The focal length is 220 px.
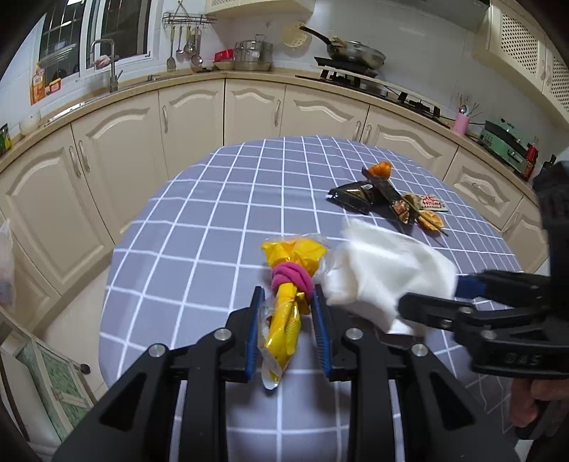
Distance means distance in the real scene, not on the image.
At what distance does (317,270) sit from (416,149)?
34.74 inches

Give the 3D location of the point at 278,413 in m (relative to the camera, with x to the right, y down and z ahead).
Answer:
(-0.004, 0.098, 0.092)

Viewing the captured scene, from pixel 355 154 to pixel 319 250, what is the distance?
0.961 feet

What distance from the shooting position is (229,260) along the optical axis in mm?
167

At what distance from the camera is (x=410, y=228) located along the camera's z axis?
8.96 inches

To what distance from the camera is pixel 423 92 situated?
0.916 metres

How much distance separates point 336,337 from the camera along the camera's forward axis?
0.261ft

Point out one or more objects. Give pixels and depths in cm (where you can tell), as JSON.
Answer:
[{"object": "pink band", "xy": [292, 278]}, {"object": "grey-blue checked cloth", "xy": [199, 227], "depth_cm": 18.8}]

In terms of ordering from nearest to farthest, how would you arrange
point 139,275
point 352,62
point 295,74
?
point 139,275, point 352,62, point 295,74

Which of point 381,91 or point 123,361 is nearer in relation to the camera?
point 123,361

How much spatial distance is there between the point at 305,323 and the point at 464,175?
95.3 centimetres

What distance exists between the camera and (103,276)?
2.722 feet

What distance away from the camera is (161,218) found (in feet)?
0.624

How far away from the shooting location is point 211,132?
1.113 metres

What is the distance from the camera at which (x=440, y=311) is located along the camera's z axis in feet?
0.320

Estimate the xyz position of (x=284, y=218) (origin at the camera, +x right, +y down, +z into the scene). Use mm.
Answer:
(-2, -19, 210)

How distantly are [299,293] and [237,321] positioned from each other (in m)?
0.038

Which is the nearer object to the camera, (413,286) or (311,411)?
(311,411)
